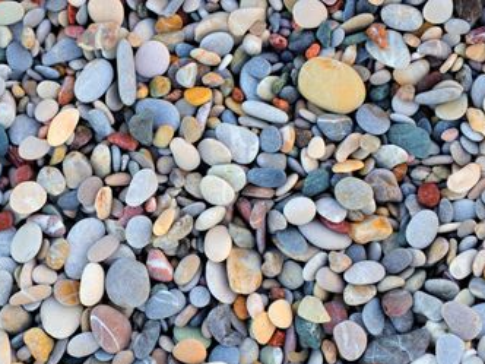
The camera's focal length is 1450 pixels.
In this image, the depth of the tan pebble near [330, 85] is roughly 40.3 inches.
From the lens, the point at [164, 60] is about 41.0 inches away.
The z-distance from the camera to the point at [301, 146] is 40.7 inches.
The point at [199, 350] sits 40.2 inches from the camera.
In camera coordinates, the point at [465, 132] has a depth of 40.3 inches.
